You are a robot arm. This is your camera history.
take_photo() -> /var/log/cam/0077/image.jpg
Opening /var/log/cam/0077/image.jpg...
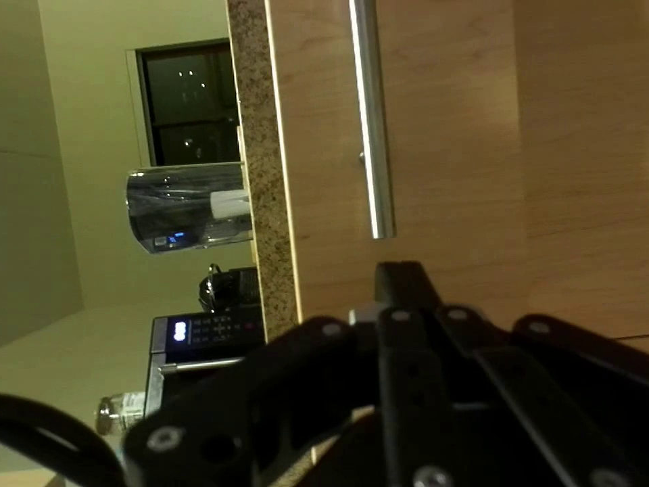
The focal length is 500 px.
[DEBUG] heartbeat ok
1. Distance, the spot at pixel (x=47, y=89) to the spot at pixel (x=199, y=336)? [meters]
About 4.87 meters.
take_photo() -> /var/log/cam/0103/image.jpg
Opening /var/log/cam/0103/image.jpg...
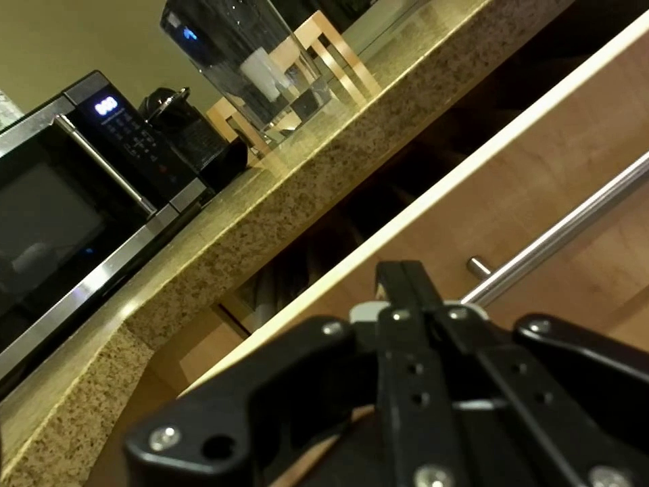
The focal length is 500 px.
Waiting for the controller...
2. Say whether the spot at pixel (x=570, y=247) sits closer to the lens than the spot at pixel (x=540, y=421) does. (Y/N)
N.
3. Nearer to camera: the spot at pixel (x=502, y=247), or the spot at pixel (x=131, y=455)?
The spot at pixel (x=131, y=455).
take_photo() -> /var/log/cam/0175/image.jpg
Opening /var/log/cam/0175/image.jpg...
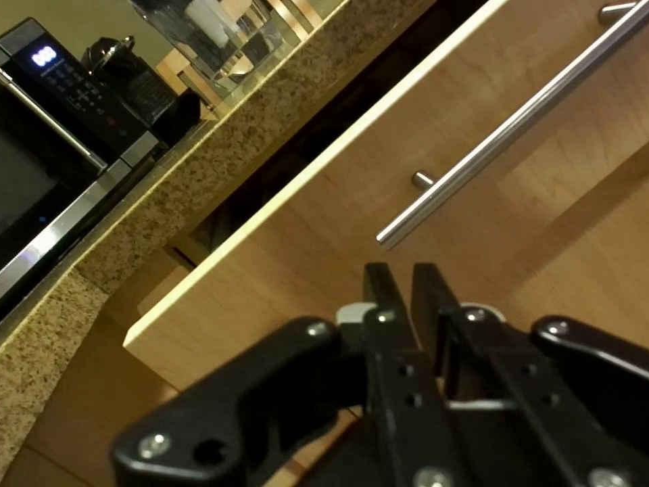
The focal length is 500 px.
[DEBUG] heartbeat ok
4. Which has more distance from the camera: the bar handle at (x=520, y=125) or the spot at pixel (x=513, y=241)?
The spot at pixel (x=513, y=241).
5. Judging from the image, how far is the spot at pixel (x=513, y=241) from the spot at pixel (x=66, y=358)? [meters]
About 0.29 meters.
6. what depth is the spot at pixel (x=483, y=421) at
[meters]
About 0.09 meters.
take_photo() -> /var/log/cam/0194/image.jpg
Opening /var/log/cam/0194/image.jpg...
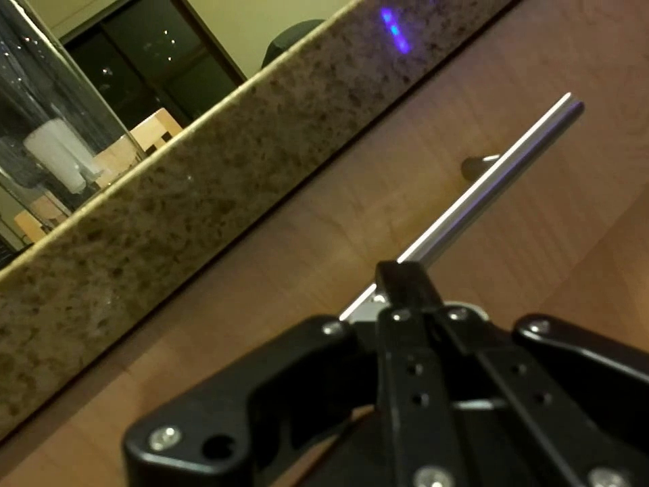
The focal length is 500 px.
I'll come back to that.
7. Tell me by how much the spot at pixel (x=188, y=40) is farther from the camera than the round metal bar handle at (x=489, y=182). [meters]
About 4.22 meters.
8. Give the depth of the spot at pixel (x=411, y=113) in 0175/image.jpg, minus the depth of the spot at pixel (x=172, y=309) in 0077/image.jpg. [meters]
-4.71 meters.
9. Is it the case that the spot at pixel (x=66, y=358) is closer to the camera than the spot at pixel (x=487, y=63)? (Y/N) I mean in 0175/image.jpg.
N.
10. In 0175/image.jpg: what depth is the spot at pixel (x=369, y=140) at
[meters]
About 0.26 meters.
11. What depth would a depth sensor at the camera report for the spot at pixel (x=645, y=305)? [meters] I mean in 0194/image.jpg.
About 0.29 meters.
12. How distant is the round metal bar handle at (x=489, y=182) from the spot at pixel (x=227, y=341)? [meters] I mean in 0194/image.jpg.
About 0.12 meters.
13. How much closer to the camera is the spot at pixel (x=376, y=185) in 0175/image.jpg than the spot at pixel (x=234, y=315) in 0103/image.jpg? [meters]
0.20 meters.
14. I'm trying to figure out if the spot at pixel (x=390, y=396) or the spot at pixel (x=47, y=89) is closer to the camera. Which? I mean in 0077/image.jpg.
The spot at pixel (x=390, y=396).
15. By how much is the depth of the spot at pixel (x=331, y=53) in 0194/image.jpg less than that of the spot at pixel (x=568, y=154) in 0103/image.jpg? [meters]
0.07 meters.
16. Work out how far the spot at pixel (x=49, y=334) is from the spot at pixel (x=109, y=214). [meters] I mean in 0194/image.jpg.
About 0.04 meters.
